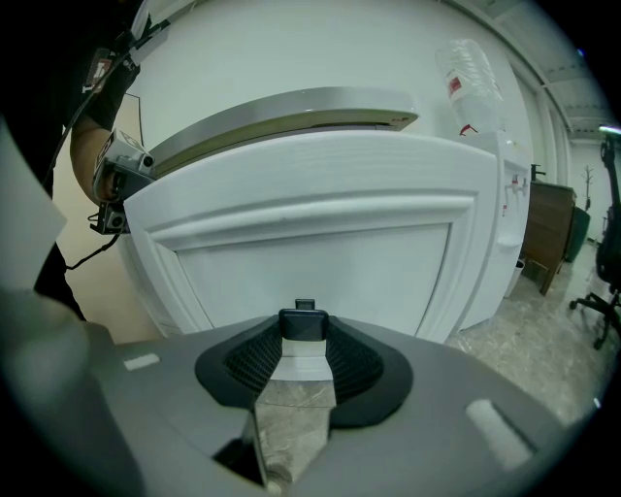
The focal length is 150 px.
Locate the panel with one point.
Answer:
[320,242]

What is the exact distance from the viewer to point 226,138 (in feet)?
0.73

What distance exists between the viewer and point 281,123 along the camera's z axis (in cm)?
21.8

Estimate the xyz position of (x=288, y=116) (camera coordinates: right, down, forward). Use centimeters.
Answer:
(-3.0, -21.6, 20.0)

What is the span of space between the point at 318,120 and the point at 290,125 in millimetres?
52

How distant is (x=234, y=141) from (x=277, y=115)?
0.11 meters

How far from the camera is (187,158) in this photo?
243mm

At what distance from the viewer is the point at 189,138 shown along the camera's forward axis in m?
0.20

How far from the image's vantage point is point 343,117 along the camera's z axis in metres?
0.21

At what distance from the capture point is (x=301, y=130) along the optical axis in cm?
24.1

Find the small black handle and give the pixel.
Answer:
(304, 324)

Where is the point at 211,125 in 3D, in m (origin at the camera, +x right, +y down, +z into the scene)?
(-0.175, -0.220, 0.197)

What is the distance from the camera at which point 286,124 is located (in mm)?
223

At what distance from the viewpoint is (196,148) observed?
22.1cm
